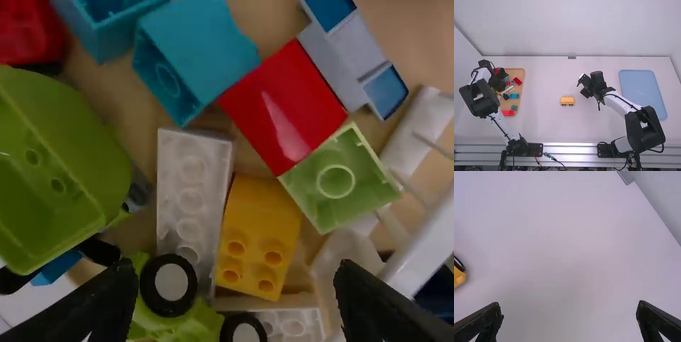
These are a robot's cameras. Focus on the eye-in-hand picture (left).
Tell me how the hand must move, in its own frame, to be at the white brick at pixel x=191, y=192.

left by 0.7 inches, up by 0.4 inches, forward by 1.5 inches

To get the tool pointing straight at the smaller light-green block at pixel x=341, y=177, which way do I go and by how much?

right by 1.5 inches, up by 1.1 inches

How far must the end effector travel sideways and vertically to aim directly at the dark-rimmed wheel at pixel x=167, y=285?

left by 1.2 inches, down by 1.2 inches

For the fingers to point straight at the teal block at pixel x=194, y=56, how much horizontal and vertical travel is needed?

left by 0.5 inches, up by 2.7 inches

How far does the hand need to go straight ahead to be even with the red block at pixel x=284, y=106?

0.8 inches

